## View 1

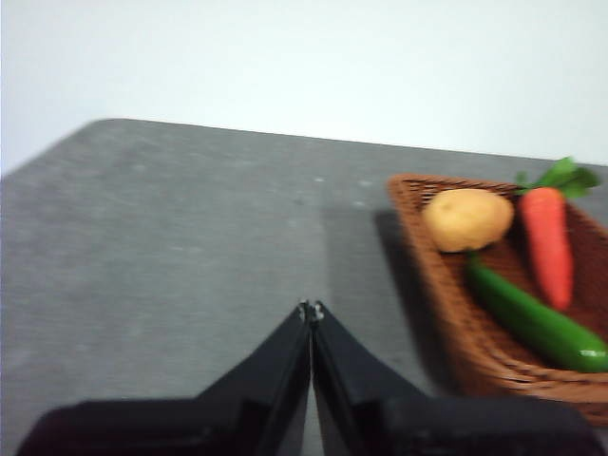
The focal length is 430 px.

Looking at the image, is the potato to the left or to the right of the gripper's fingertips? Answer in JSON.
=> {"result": "right"}
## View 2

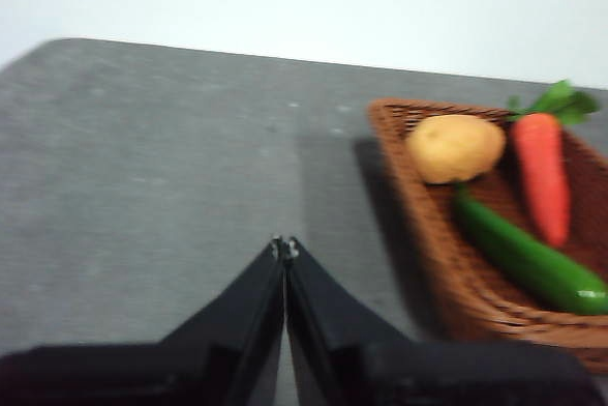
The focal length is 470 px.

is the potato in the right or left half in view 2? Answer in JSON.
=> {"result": "right"}
